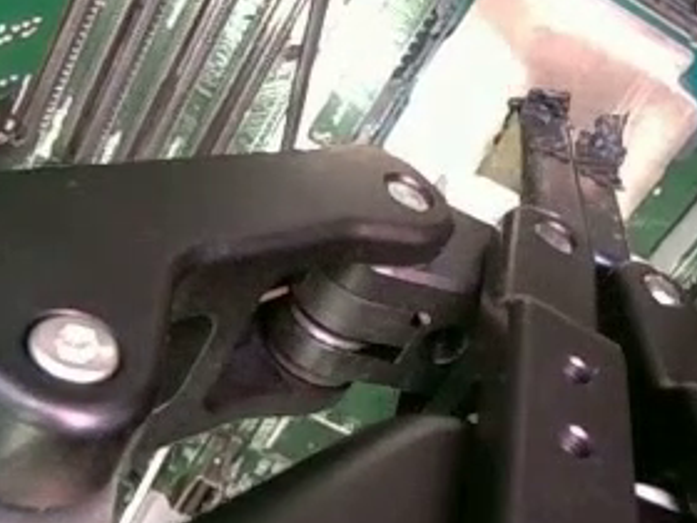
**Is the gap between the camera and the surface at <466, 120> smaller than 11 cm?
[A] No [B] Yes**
[A] No

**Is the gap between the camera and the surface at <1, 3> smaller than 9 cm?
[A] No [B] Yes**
[A] No

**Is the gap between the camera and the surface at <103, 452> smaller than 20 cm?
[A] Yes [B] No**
[A] Yes

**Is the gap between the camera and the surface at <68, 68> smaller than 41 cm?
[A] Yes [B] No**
[A] Yes

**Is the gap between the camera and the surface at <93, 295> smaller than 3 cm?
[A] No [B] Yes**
[A] No

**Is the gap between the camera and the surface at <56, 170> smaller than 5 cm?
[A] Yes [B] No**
[B] No

